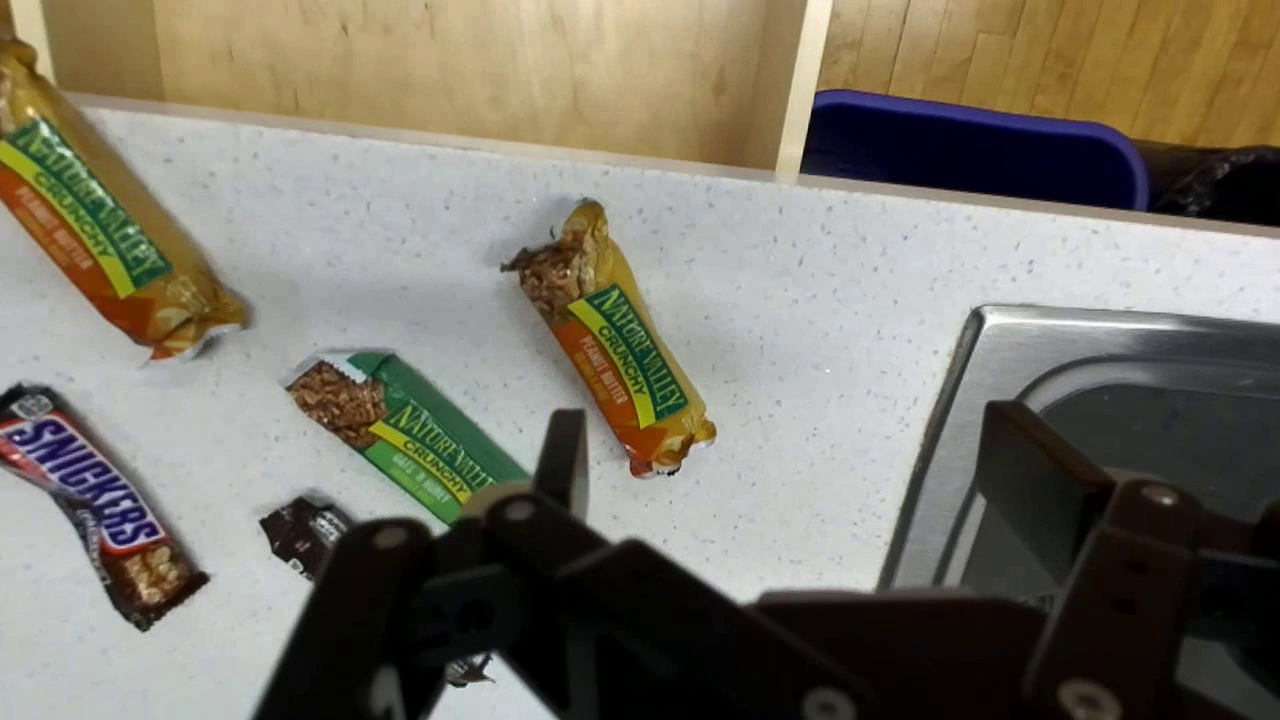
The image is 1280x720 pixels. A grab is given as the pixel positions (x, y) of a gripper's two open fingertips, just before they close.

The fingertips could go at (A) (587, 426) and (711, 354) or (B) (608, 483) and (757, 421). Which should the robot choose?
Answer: A

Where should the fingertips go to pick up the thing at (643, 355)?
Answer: [[560, 372], [677, 308]]

